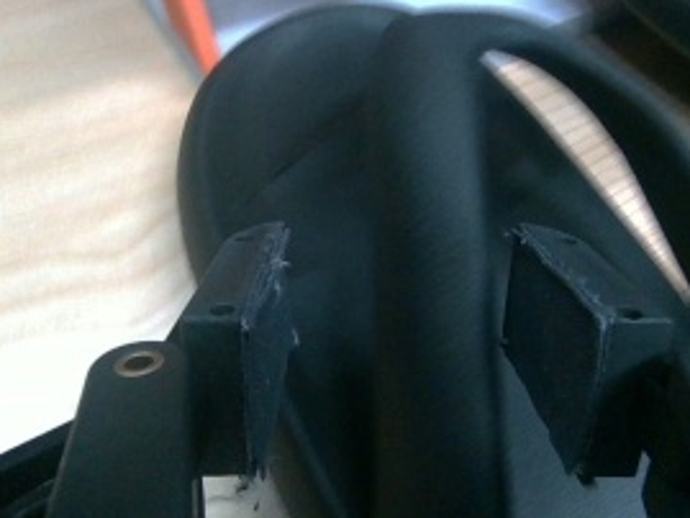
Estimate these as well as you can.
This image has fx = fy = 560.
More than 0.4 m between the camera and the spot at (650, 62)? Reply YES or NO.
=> NO
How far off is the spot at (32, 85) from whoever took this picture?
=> I'd estimate 21.1 cm.
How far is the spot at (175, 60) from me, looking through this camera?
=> Depth: 22.5 cm.
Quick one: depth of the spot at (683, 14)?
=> The camera is 21.8 cm from the spot at (683, 14).
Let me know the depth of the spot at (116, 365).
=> The spot at (116, 365) sits about 6.9 cm away.
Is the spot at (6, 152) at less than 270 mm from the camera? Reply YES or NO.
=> YES
